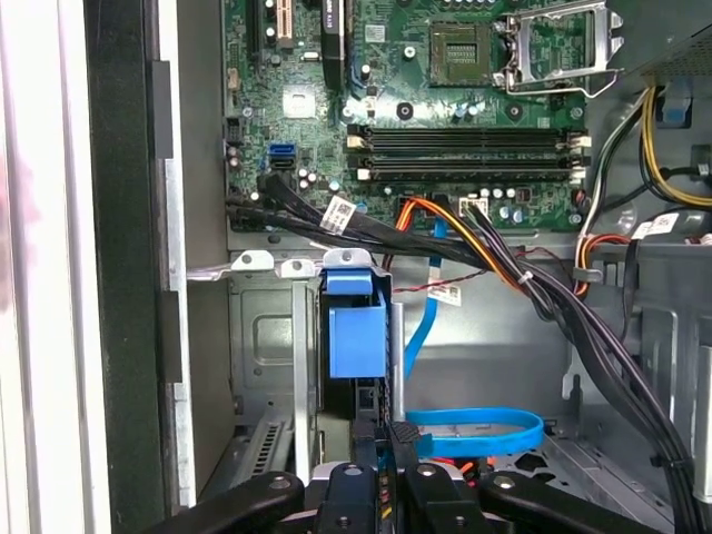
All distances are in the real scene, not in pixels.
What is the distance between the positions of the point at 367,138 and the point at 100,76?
0.176 metres

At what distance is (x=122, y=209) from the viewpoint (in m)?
0.142

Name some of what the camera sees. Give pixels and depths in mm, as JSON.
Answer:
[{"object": "grey metal drive cage", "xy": [267, 335], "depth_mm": 317}, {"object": "blue-bracketed silver disk", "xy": [358, 335], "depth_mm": 164}]

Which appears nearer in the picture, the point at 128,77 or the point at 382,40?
the point at 128,77

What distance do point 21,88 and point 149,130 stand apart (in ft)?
0.815

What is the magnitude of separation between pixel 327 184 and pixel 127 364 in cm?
18.5

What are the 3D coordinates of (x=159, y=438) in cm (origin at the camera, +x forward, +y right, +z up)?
(14.7, -6.5, -5.6)

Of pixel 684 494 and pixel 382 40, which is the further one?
pixel 382 40

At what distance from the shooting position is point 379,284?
0.561ft

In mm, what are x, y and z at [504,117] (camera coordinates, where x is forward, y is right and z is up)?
(300, 103, 106)

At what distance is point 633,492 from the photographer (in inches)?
9.64

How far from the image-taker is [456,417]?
0.699 feet

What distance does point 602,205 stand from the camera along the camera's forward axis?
0.984 feet

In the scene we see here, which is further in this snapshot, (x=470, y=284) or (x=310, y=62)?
(x=470, y=284)

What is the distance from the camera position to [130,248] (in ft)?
0.468

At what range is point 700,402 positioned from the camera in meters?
0.169

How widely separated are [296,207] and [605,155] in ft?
0.708

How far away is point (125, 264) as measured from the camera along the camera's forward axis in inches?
5.62
